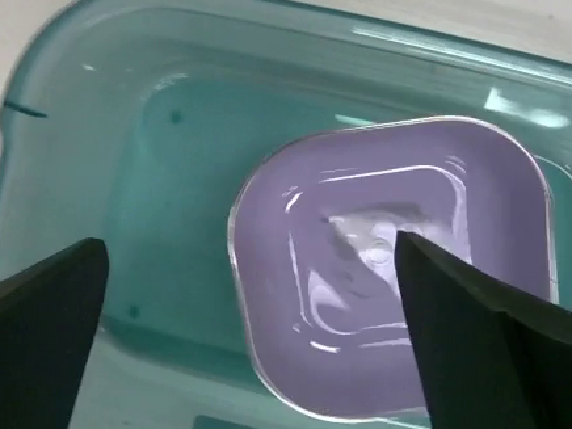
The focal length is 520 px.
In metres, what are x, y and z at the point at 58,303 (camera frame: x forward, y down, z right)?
(0.116, 0.020, -0.051)

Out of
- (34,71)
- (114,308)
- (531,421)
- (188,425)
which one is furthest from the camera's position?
(114,308)

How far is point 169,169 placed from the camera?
12.71 inches

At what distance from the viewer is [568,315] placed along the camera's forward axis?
9.0 centimetres

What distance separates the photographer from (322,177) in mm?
266

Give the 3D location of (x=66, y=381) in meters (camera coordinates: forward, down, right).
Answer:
(0.121, 0.039, -0.051)

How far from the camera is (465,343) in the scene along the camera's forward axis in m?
0.10

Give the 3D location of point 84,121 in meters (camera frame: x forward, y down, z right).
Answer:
(0.284, -0.052, -0.113)

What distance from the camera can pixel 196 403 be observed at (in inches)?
13.25

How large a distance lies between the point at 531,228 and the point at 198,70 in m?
0.21

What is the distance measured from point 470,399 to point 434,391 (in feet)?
0.07

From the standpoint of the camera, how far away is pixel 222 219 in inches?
12.83

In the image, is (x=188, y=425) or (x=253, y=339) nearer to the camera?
(x=253, y=339)

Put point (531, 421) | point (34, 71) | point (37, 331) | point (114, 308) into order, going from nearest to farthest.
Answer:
point (531, 421) → point (37, 331) → point (34, 71) → point (114, 308)

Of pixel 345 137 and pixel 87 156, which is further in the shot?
pixel 87 156

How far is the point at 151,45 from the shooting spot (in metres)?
0.27

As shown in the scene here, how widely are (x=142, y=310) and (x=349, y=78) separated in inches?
7.71

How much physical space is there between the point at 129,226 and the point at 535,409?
28.6 centimetres

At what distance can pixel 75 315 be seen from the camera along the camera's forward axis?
0.12 m

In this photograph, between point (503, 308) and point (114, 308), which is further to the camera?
point (114, 308)

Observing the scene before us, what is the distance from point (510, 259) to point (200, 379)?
0.20 m

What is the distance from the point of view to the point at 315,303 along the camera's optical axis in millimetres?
277

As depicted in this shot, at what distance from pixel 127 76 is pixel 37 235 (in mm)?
101
